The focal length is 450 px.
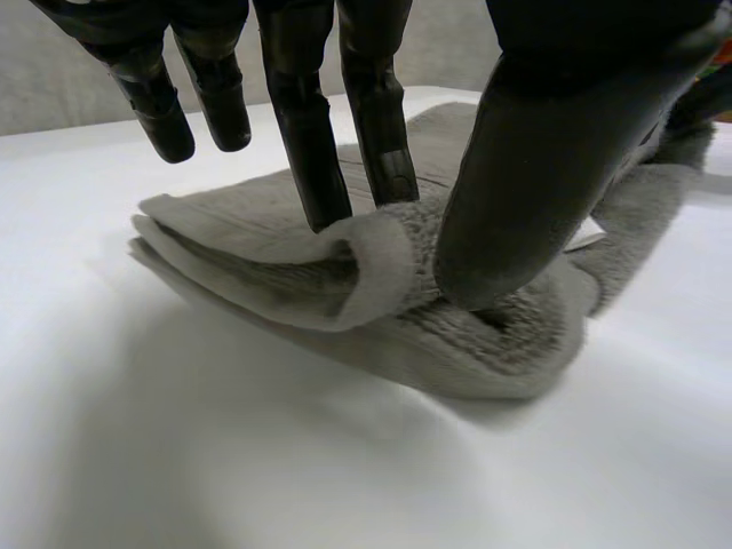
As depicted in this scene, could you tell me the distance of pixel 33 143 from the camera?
49.8 centimetres

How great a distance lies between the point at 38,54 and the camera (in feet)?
1.752

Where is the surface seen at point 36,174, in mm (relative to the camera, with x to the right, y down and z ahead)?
(-287, -90, 386)

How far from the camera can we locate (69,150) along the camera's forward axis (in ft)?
1.514

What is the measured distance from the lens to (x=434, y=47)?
0.940 meters

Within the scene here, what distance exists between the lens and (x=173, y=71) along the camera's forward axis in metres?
0.636

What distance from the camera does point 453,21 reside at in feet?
3.098

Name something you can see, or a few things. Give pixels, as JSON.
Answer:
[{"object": "towel", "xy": [378, 269]}]

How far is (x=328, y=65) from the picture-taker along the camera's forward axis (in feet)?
2.609

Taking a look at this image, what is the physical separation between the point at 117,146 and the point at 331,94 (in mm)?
447

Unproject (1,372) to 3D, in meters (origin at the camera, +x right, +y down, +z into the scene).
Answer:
(-0.138, 0.036, 0.168)

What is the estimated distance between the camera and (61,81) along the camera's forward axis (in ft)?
1.829
